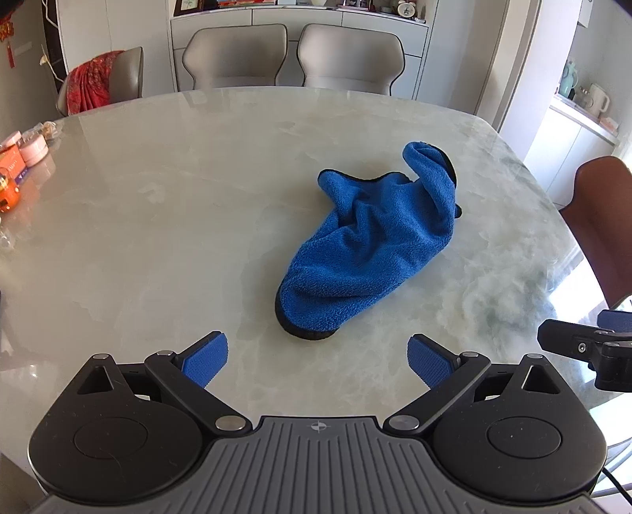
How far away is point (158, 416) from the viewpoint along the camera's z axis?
0.190 ft

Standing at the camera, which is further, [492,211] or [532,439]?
[492,211]

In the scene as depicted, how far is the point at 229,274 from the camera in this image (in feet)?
1.01

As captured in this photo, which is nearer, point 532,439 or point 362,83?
point 532,439

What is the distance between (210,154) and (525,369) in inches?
19.72

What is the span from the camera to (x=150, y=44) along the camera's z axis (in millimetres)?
1002

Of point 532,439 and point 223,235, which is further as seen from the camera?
point 223,235

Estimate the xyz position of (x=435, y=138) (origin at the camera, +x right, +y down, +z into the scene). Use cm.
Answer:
(25.1, -27.4, 55.5)

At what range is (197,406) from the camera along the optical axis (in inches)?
2.62

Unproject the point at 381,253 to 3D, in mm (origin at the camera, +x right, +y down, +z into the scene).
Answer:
(66, -14, 303)

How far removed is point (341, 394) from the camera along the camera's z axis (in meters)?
0.24

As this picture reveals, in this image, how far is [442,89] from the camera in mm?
1261

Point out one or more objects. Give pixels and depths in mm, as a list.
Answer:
- crumpled blue towel (371, 245): 315 mm

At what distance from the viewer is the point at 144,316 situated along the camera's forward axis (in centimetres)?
26.9

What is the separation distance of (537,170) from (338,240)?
1.95 metres

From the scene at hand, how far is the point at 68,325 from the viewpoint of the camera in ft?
0.81

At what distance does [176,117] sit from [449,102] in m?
1.41

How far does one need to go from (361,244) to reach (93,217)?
15.34 inches
